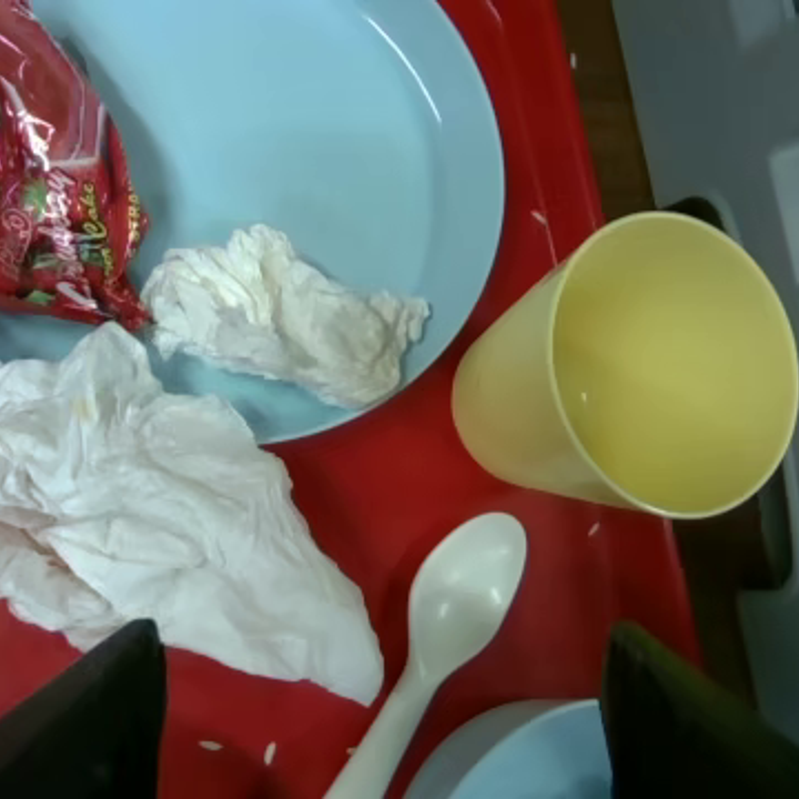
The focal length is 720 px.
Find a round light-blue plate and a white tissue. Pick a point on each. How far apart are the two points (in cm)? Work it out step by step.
Round light-blue plate: at (302, 107), depth ≈ 24.6 cm
White tissue: at (65, 487), depth ≈ 17.4 cm
Difference in the image plane ≈ 13.1 cm
Depth difference = 24.6 − 17.4 = 7.2 cm
Total distance = √(difference in the image plane² + depth difference²) = √(13.1² + 7.2²) = 14.9 cm
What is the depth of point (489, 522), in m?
0.23
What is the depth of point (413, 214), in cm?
25.2
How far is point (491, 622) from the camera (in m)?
0.23
